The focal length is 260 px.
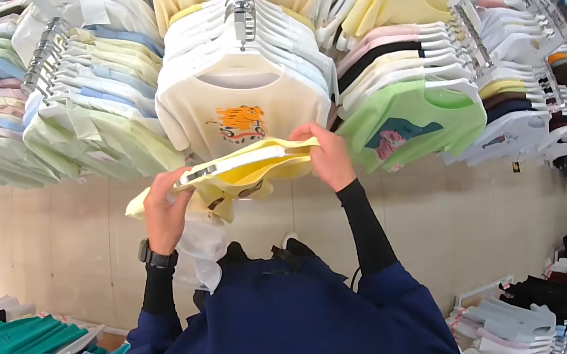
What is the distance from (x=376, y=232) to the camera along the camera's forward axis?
42.1cm

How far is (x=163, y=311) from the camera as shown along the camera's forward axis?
14.46 inches

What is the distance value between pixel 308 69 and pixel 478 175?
2.202m

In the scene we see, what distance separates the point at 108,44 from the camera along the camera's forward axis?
504 mm

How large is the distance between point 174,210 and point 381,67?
57.5 cm

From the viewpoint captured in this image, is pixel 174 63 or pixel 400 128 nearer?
pixel 174 63

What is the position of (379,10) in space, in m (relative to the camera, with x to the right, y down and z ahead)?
(0.260, -0.431, 0.542)

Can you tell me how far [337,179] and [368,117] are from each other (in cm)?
34.9

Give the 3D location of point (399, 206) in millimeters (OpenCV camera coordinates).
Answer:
(800, 190, 1653)

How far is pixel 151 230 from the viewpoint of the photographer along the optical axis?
354 millimetres

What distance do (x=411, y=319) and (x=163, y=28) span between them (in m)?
0.857

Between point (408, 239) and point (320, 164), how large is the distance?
1.667 m

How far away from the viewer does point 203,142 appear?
2.622ft

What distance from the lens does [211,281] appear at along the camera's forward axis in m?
0.533

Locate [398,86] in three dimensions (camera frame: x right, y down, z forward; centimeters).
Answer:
(28.5, -22.1, 56.9)

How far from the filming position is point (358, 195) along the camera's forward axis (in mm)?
416

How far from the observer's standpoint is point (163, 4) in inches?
19.86

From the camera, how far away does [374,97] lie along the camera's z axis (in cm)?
62.0

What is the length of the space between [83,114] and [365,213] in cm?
62.7
